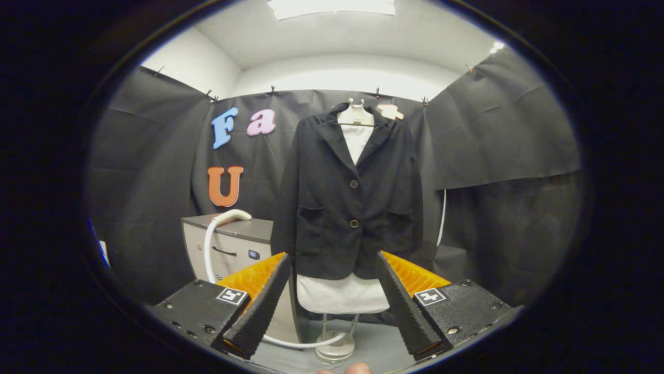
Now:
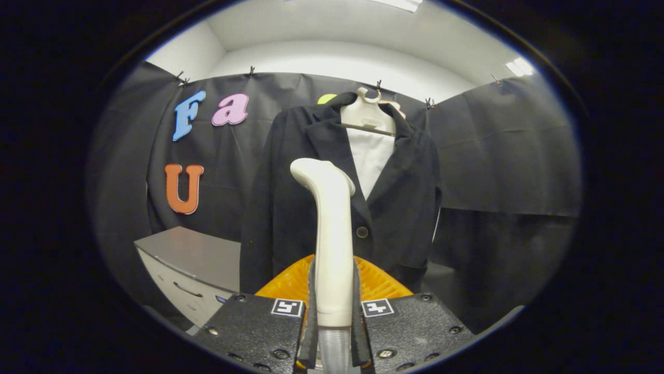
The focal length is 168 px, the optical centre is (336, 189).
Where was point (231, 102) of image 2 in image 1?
[261, 116]
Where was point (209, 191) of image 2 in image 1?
[247, 186]
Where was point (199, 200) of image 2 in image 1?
[239, 194]
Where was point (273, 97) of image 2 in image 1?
[294, 110]
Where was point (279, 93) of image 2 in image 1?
[298, 107]
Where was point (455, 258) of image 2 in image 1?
[465, 238]
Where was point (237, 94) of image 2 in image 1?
[264, 109]
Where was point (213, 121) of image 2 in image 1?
[248, 132]
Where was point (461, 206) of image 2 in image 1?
[459, 184]
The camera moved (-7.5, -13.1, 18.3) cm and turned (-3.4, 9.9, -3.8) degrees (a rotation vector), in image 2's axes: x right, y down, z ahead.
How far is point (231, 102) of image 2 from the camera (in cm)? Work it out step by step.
In image 1: (261, 116)
Lens distortion: too large to triangulate
Depth by eye ≈ 63.6 cm
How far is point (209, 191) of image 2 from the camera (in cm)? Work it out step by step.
In image 1: (247, 186)
Lens distortion: too large to triangulate
Depth by eye ≈ 63.6 cm
